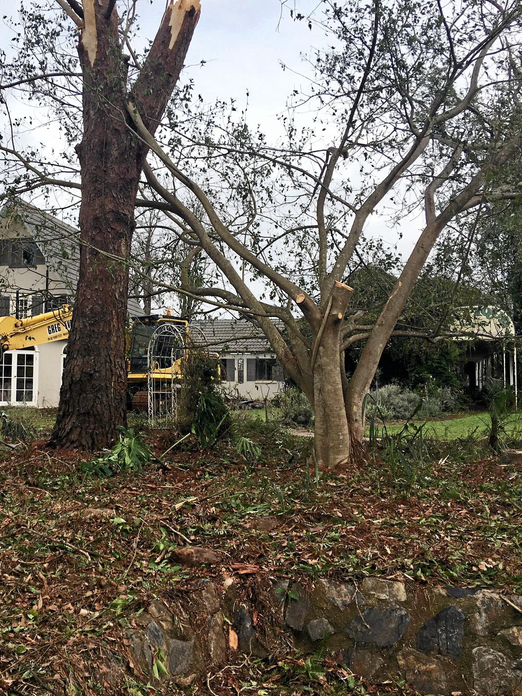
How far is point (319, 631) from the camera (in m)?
3.916
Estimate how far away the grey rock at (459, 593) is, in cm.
388.1
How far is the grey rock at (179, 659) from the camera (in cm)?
350.8
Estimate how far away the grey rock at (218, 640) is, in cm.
375.2
